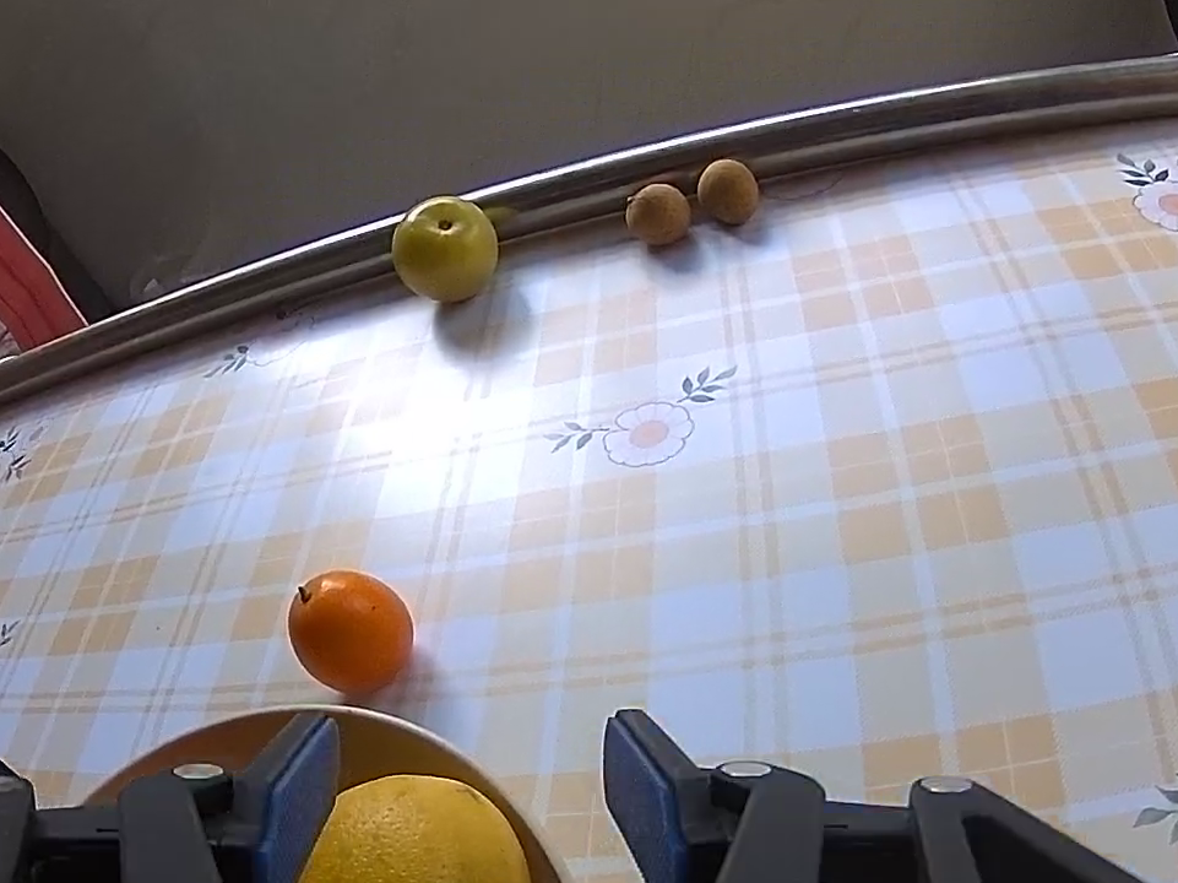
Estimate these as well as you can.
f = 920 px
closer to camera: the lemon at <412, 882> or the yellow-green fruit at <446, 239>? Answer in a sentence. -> Of the two, the lemon at <412, 882> and the yellow-green fruit at <446, 239>, the one nearest the camera is the lemon.
